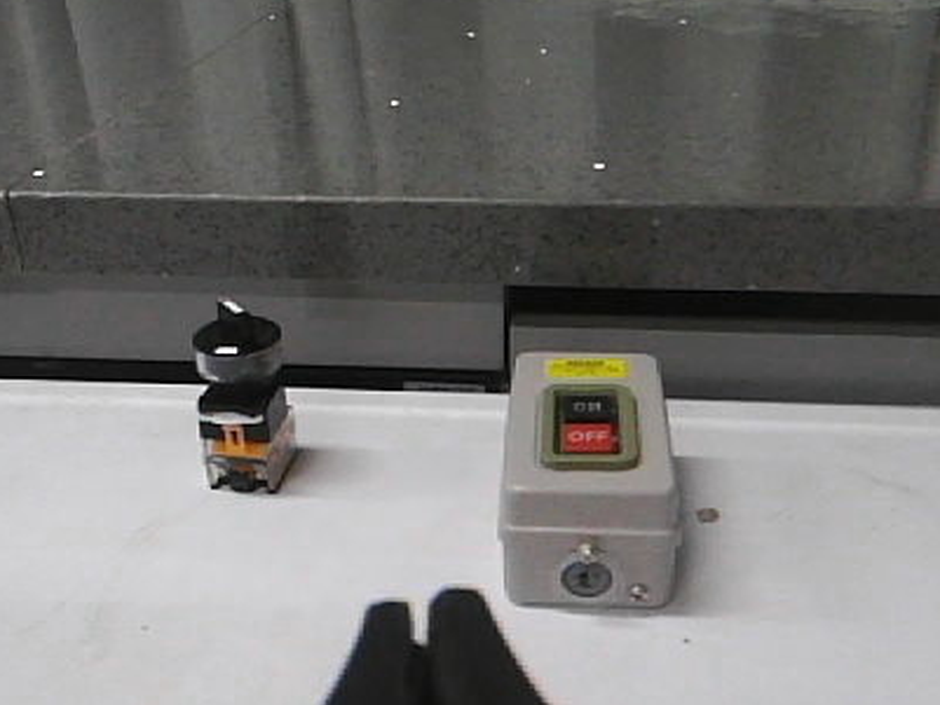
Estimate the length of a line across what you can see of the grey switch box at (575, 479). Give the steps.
Physical size ≈ 5.6 cm
Endpoints: (503, 478), (676, 482)
Size in pixels = √((676 - 503)² + (482 - 478)²) = 173 px
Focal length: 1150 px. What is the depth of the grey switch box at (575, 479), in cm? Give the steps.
Distance from the camera = focal length × physical size / size in pixels = 1150 × 5.6 / 173 = 37.2 cm
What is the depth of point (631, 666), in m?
0.371
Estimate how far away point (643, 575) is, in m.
0.383
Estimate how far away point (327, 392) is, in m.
0.545
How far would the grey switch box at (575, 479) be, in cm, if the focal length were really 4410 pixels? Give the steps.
Distance from the camera = focal length × physical size / size in pixels = 4410 × 5.6 / 173 = 142.8 cm
